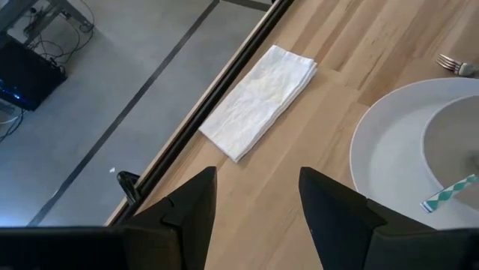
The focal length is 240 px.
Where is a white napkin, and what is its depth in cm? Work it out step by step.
Pixel: (262, 96)
Opposite edges: (217, 146), (297, 55)
Size in the image = sqrt((297 - 217)**2 + (146 - 55)**2) = 121 px
Actual size ~ 23.5 cm
Depth = focal length * actual size / size in the image = 240 * 23.5 / 121 = 46.6 cm
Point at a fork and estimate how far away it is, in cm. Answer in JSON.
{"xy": [465, 70], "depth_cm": 37.9}
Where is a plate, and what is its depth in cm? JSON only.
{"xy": [391, 179], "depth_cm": 35.0}
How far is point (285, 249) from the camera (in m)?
0.359
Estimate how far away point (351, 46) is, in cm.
46.3
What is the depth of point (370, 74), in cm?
42.7
